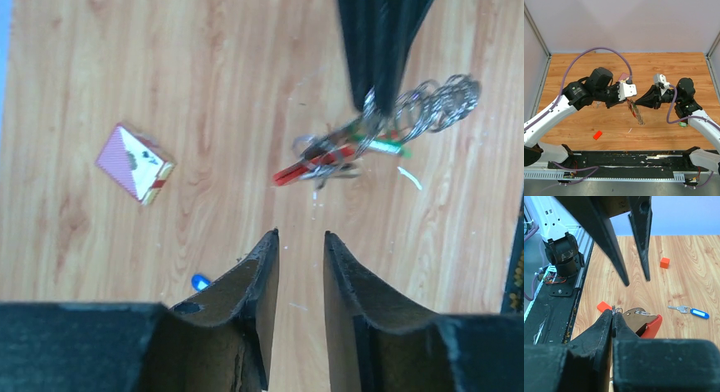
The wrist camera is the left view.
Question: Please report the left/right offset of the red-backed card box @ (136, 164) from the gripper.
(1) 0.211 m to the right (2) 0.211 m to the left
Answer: 2

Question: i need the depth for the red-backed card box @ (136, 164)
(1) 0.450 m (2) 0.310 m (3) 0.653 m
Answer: 1

